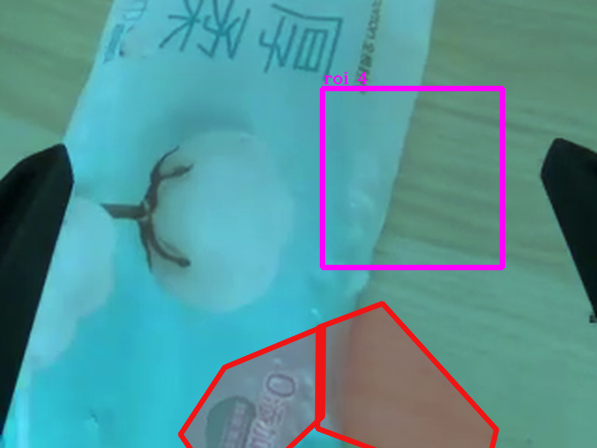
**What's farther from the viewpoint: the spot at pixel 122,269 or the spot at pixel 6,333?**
the spot at pixel 122,269

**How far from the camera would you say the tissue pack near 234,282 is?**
around 15.6cm

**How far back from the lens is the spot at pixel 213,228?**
around 16.0cm

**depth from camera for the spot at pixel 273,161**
around 16.7cm

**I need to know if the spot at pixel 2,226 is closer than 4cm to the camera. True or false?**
false

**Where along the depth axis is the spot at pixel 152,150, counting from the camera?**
around 16.8cm

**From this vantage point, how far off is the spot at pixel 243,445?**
around 14.6cm

